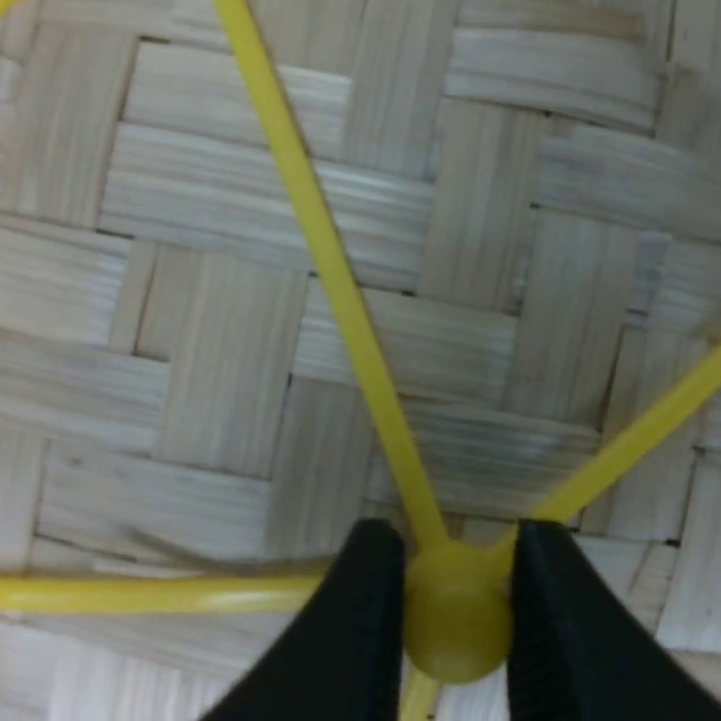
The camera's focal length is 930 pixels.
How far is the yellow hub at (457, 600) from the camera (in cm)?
11.2
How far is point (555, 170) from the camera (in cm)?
13.1
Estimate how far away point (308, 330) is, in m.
0.128
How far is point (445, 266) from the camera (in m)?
0.130
